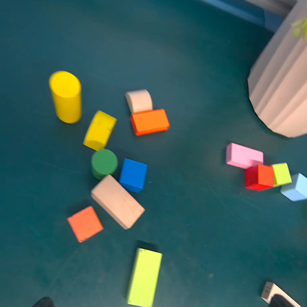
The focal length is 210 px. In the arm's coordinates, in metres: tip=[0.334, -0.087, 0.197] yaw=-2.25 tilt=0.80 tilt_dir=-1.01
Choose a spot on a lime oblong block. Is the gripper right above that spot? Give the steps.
Lime oblong block: pixel (144, 278)
Where the gripper would land: (112, 264)
Offset right in the image ~ 0.036 m
Offset up in the image ~ -0.013 m
Image right, in the arm's axes = (cos(yaw), sin(yaw)) = (cos(-2.25), sin(-2.25)) = (-0.628, -0.778)
Image up, in the arm's axes = (-sin(yaw), cos(yaw)) = (0.778, -0.628)
Move = offset right * image right + offset up * image up = 0.036 * (-0.628, -0.778) + (-0.013) * (0.778, -0.628) = (-0.033, -0.020) m
Target = tip + move = (0.334, -0.087) + (-0.033, -0.020) = (0.301, -0.107) m
Length of the move = sqrt((-0.033)**2 + (-0.020)**2) = 0.039 m
Lined up (within 0.02 m)? 0.039 >= 0.02, so no
